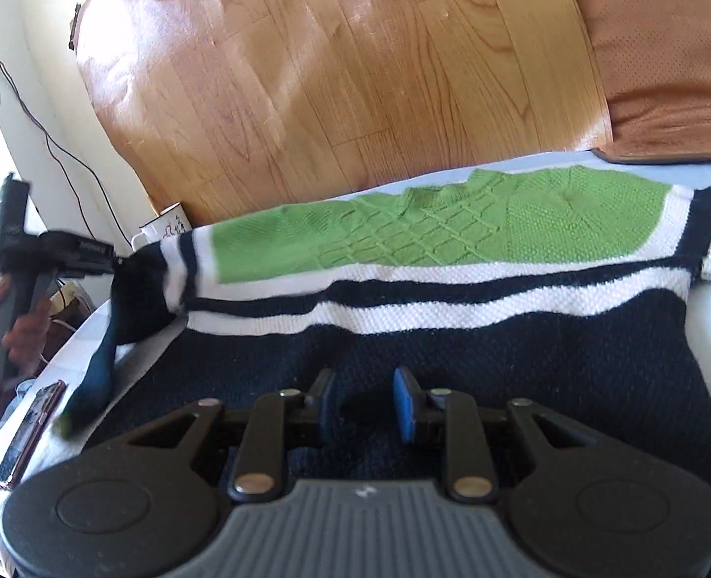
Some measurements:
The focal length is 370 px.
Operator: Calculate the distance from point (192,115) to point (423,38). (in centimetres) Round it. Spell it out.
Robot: Thirty-four centimetres
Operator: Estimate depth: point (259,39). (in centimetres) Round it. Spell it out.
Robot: Thirty-six centimetres
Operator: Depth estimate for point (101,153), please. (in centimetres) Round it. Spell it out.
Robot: Fifty-seven centimetres
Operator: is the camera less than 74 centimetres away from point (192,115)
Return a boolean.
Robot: True
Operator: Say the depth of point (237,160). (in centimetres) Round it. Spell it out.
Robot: Forty-eight centimetres
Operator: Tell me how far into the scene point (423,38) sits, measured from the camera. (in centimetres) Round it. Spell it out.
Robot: Thirty-one centimetres
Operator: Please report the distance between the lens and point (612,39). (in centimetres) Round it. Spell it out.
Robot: Twenty-two centimetres
